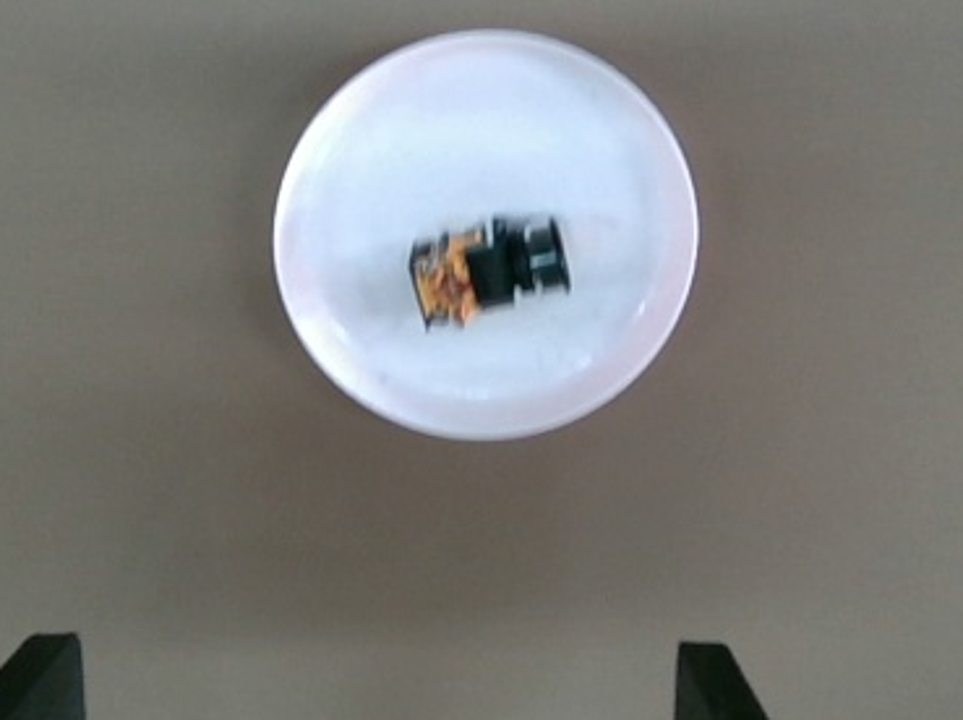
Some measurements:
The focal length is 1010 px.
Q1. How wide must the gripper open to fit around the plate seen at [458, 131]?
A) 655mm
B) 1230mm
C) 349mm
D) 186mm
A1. D

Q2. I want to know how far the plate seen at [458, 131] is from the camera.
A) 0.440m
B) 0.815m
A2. A

